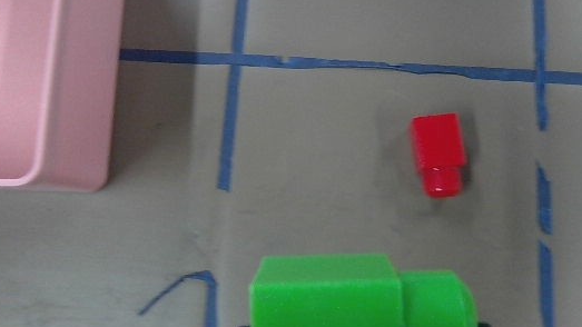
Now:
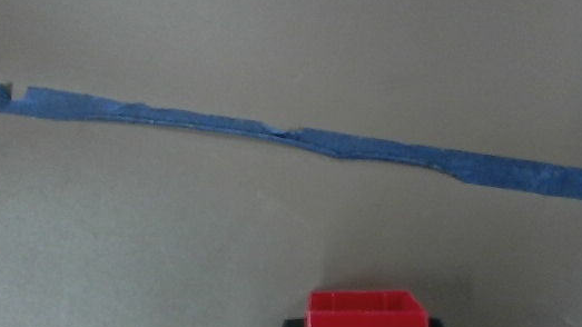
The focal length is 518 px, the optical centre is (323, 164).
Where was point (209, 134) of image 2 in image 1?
[365, 68]
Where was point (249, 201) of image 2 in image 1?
[385, 93]
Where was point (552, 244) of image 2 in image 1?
[510, 99]
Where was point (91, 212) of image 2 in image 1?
[321, 103]
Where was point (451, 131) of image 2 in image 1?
[464, 59]
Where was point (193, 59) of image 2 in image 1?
[355, 40]
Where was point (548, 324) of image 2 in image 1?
[512, 130]
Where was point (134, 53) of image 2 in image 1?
[331, 40]
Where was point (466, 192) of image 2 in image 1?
[473, 82]
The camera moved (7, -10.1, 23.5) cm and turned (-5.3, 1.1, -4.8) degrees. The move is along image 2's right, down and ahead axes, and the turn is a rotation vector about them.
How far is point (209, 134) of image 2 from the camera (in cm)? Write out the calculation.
Match in image 1: (365, 68)
Lens distortion: small
Corrected for the turn = (365, 68) rotated by (5.3, -1.1, 4.8) degrees = (366, 21)
Parallax in x = 366 − 209 = 157 px
Pixels from centre = 366 − 323 = 43 px
Depth = (focal length × move right − pixels from centre × move ahead) / parallax = (518 × 7 − 43 × 23.5) / 157 = (3626 − 1010.5) / 157 = 2615.5 / 157 = 16.7 cm
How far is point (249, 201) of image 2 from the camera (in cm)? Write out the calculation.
Match in image 1: (385, 93)
Lens distortion: small
Corrected for the turn = (385, 93) rotated by (5.3, -1.1, 4.8) degrees = (384, 49)
Parallax in y = 49 − 201 = -152 px
Pixels from centre = 49 − 164 = -115 px
Depth = (focal length × move down − pixels from centre × move ahead) / parallax = (518 × (-10.1) − (-115) × 23.5) / (-152) = (-5231.8 − (-2702.5)) / (-152) = -2529.3 / (-152) = 16.6 cm
